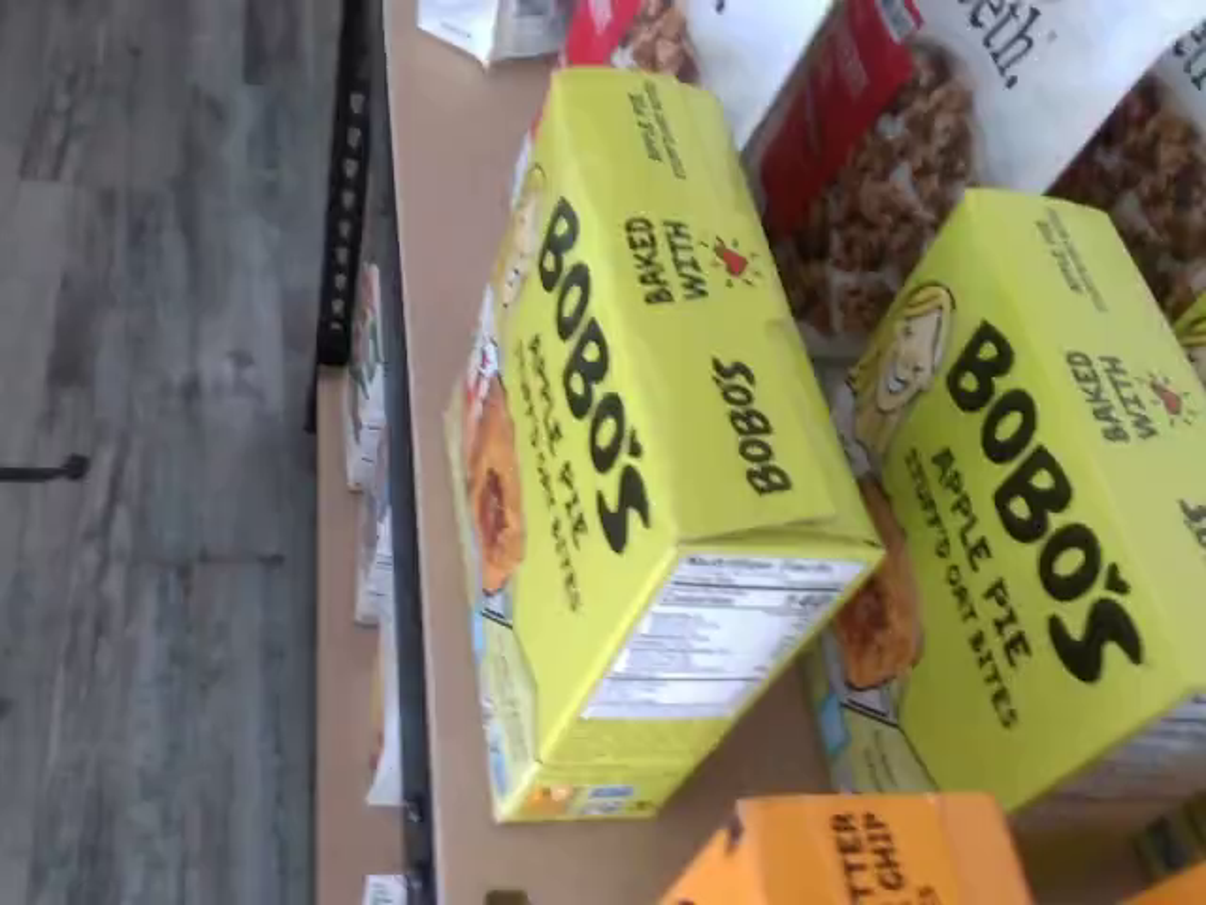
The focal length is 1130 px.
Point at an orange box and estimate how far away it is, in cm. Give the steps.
Position in the image: (818, 849)
Edges: (703, 849), (1012, 849)
Apparent size = 1012 - 703 = 309 px
Actual size ~ 5.3 cm
Depth = focal length * actual size / apparent size = 1130 * 5.3 / 309 = 19.4 cm
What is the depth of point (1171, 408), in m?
0.284
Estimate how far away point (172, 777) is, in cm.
102.2
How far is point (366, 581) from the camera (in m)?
1.019
